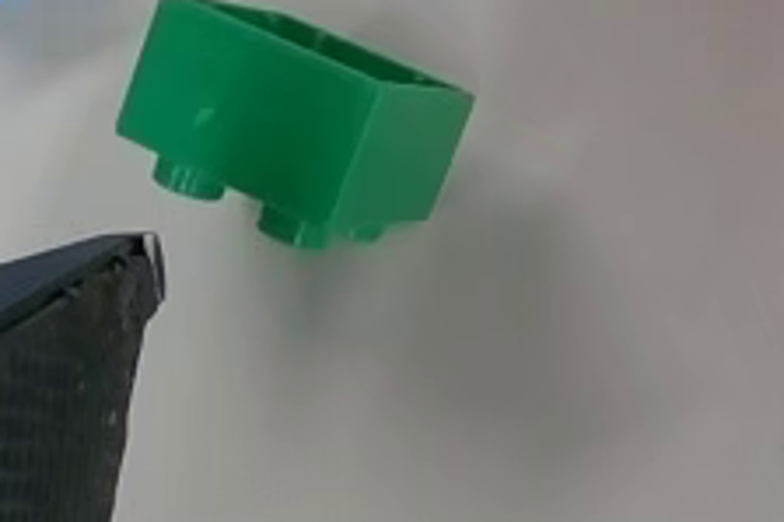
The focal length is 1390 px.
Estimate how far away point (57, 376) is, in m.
0.083
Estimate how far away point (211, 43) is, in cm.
16.7
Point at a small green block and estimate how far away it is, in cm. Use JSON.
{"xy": [299, 117], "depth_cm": 16.4}
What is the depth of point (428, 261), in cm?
19.2
